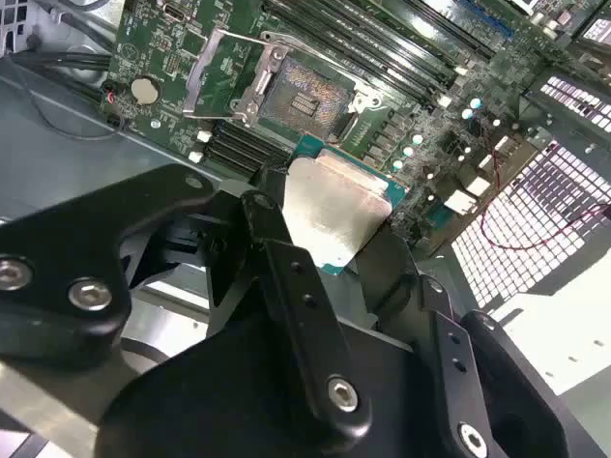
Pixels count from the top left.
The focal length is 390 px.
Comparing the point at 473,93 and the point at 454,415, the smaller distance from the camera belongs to the point at 454,415.
